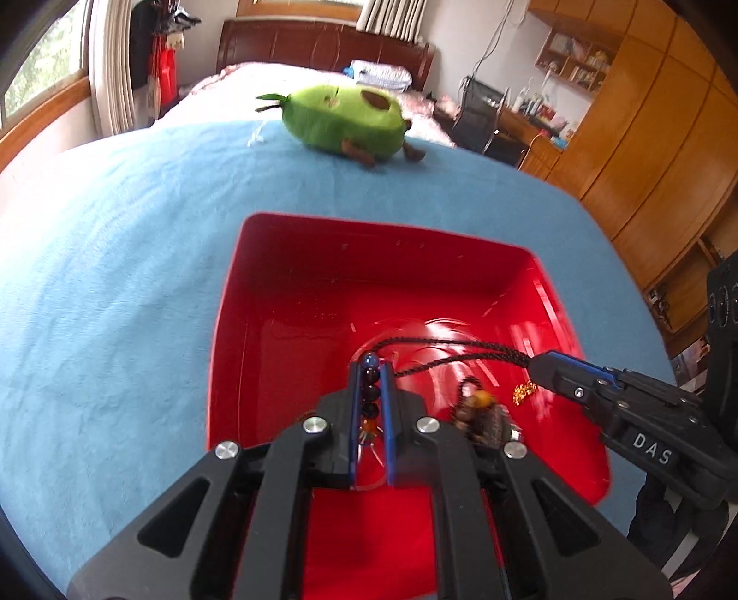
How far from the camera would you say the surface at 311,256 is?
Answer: 21.0 centimeters.
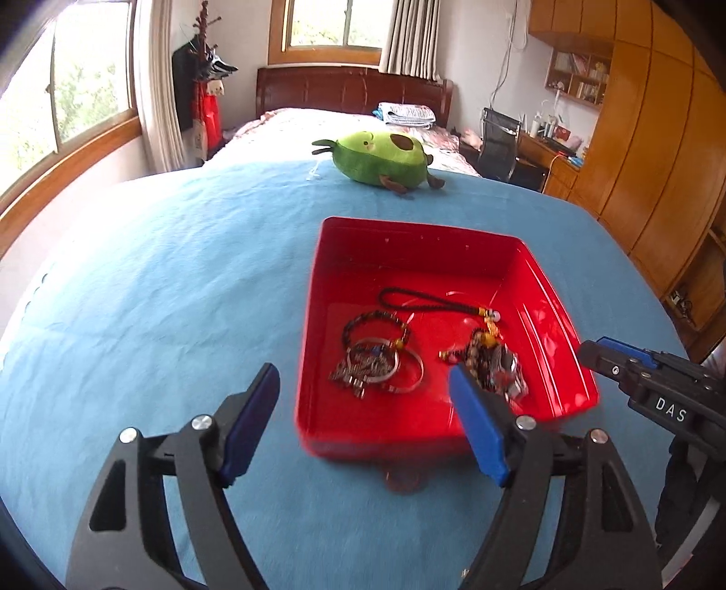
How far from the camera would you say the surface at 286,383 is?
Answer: 22.7 centimeters.
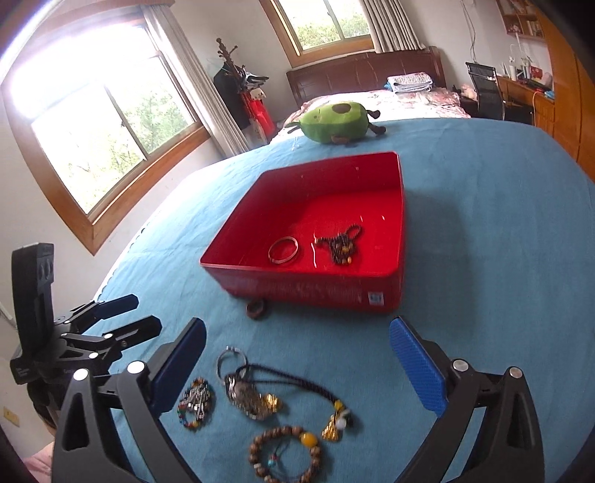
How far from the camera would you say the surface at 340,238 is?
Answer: 30.4 centimeters.
